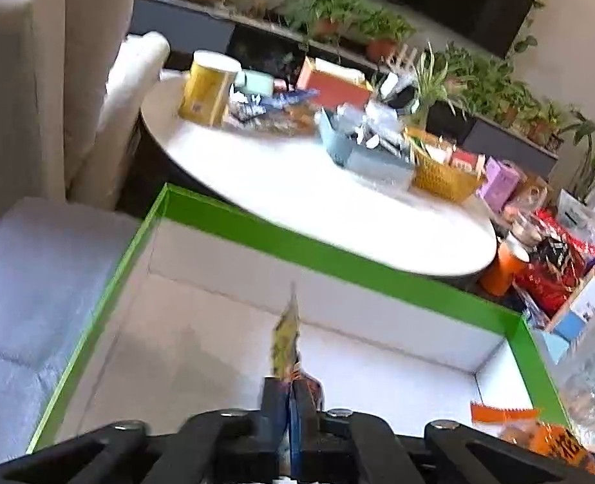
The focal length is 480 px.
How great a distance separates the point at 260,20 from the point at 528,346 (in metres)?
2.106

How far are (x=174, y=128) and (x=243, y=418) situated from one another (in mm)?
721

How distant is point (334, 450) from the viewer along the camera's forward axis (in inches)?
3.66

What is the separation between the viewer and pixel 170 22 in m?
1.926

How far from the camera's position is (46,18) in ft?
1.012

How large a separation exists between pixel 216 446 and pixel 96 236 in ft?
0.893

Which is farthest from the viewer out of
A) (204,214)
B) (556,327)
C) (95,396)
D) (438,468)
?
(556,327)

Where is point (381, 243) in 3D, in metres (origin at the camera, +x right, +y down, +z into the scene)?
(0.119, 0.002, 0.682)

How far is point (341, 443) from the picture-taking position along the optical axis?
3.78 inches

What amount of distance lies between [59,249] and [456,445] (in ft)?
0.955

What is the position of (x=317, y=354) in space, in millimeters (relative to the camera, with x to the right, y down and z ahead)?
(14, 74, 312)

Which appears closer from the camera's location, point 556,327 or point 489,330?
point 489,330

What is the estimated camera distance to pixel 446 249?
0.756 m

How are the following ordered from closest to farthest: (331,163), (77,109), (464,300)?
(464,300)
(77,109)
(331,163)

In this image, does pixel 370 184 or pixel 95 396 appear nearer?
pixel 95 396

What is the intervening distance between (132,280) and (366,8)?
85.68 inches

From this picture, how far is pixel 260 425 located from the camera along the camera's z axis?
0.102m

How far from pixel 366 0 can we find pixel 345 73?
1.244m

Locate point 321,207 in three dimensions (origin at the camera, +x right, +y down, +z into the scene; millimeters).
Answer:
(34, -50, 700)

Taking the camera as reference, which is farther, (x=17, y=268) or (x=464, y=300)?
(x=464, y=300)

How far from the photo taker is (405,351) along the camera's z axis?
0.341 m

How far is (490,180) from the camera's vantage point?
7.473 feet

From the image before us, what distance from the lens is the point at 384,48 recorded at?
2188 mm
